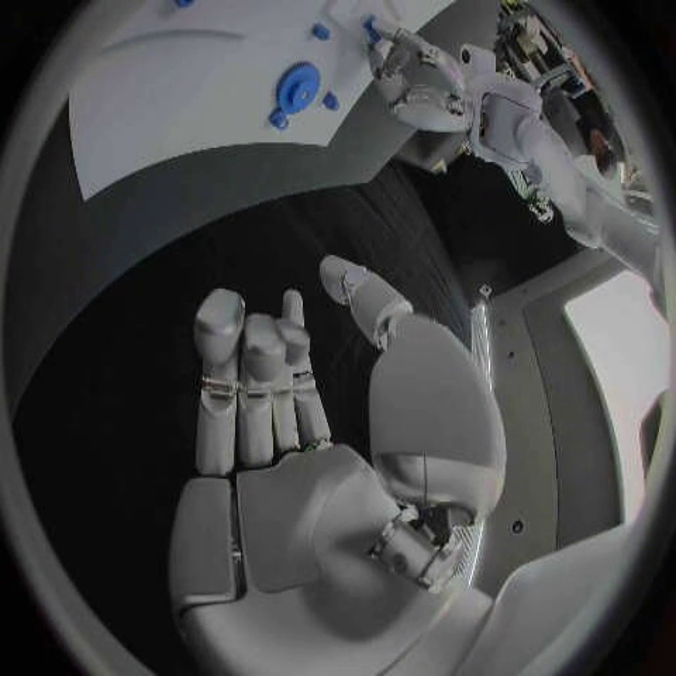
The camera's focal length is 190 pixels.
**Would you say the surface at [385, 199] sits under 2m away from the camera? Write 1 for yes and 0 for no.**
1

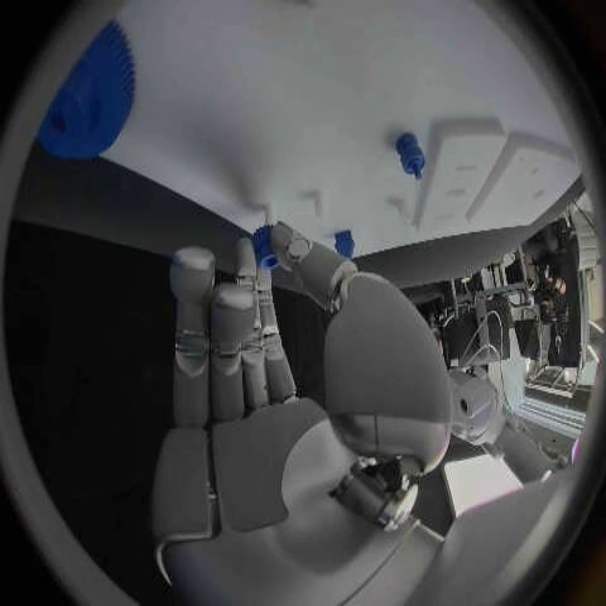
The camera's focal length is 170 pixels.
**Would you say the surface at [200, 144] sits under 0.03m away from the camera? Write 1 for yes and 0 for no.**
0

